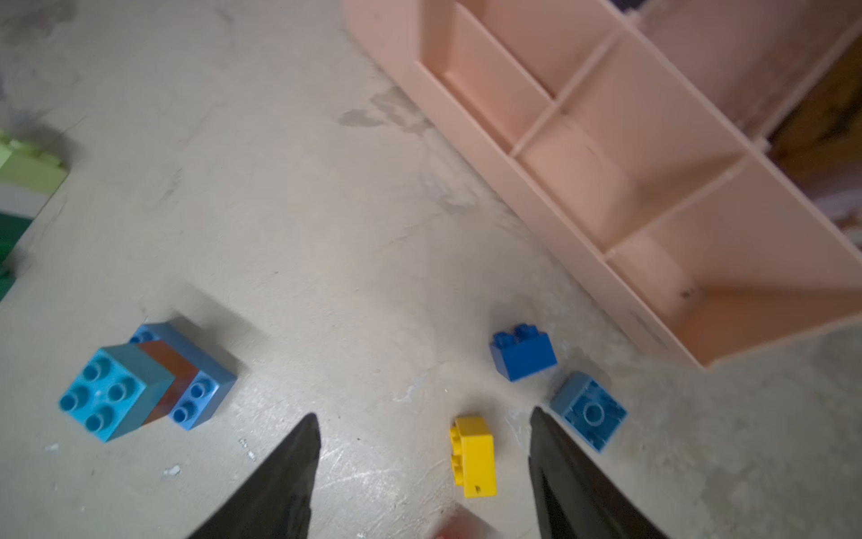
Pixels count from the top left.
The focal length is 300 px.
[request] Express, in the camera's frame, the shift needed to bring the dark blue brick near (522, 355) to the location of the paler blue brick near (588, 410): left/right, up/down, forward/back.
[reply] 4.9 centimetres to the right, 3.8 centimetres down, 1.3 centimetres forward
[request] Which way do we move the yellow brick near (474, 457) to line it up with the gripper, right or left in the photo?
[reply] Left
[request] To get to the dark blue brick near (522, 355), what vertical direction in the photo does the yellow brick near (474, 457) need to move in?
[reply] Up
